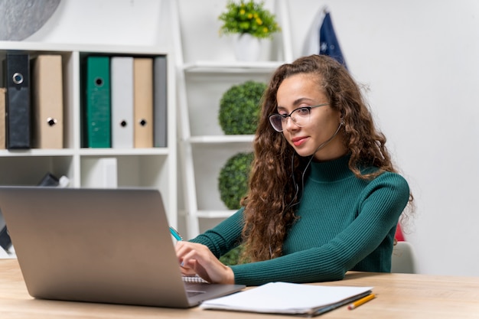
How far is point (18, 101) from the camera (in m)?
2.40
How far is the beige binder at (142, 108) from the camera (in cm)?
259.0
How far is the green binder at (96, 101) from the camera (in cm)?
252.5
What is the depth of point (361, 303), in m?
1.15
